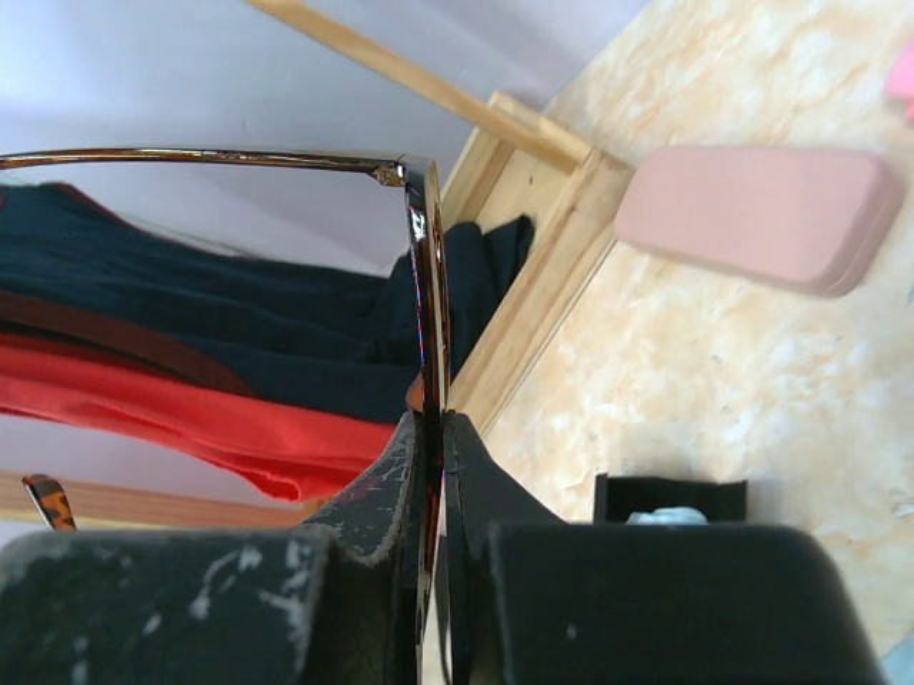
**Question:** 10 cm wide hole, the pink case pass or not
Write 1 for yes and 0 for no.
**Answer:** 1

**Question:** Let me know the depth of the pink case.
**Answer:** 28.1 cm or so.

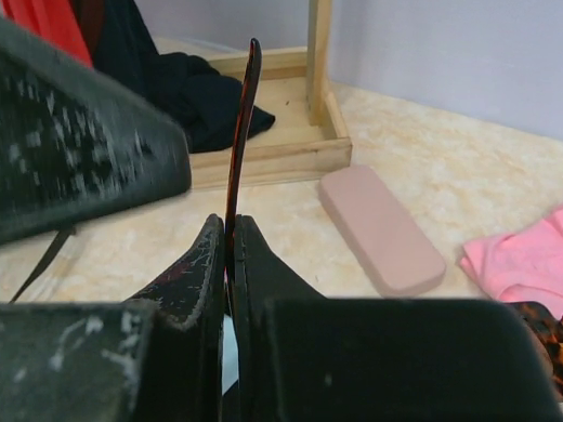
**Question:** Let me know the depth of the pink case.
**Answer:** 42.0 cm or so.

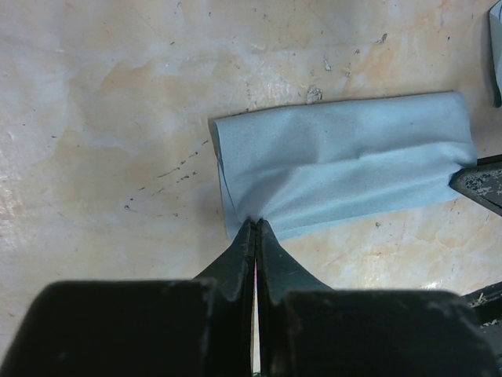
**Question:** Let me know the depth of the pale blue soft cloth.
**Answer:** 14.6 cm or so.

